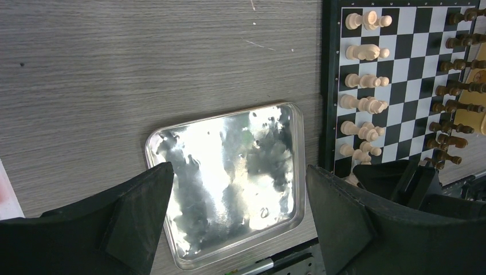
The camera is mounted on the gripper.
**Question:** Suppose the image is mirrored so that its top and bottom trade places. Is the dark pawn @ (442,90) then on the left or right side?
**Answer:** right

**Question:** Sliding the dark pawn straight sideways out of the frame, which way is the shorter trip, right or left?
**Answer:** right

